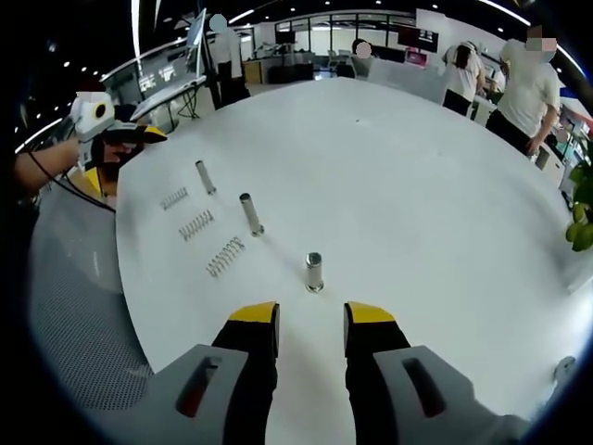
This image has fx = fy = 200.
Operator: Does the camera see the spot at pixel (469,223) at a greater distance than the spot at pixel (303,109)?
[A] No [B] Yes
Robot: A
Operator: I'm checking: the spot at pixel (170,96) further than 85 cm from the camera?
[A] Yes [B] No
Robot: B
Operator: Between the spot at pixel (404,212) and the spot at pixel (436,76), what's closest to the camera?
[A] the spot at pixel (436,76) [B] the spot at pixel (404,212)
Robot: B
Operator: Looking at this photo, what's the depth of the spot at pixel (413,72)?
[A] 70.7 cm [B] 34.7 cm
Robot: A
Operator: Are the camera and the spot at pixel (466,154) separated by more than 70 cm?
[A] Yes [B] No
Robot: B
